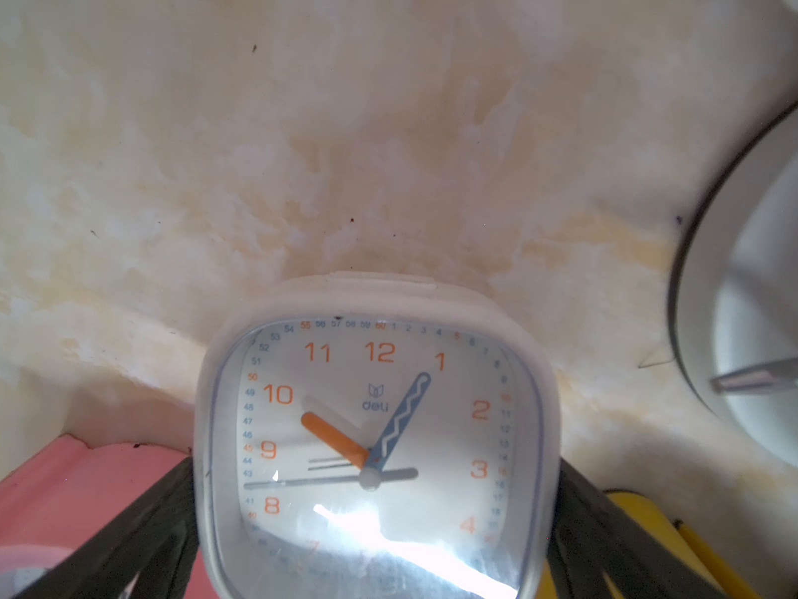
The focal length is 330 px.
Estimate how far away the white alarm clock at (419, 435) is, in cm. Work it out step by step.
Real span ≈ 8.7 cm
Edges: (195, 435), (559, 435)
Span in pixels = 559 − 195 = 364 px
Depth = focal length × real span ÷ span in pixels = 330 × 8.7 ÷ 364 = 7.9 cm
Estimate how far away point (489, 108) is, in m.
0.10
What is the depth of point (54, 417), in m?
0.14
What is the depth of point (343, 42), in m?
0.09
